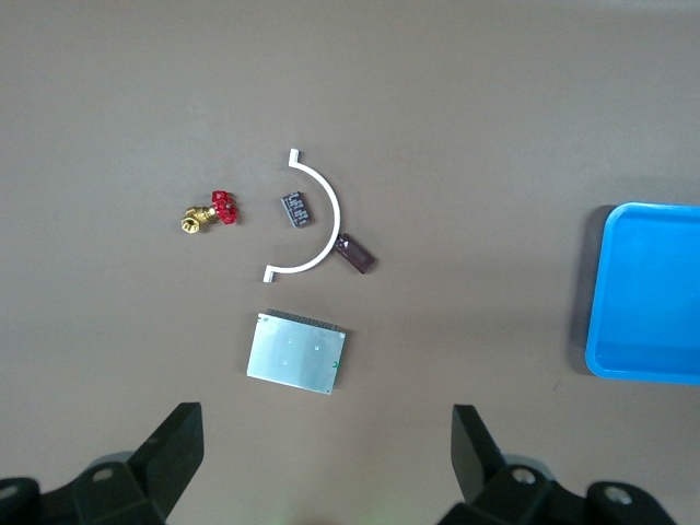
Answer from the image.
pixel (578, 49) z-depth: 59.9 cm
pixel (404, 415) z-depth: 67.6 cm
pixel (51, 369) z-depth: 67.1 cm
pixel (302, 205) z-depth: 62.0 cm
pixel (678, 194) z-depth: 62.3 cm
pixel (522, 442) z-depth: 68.0 cm
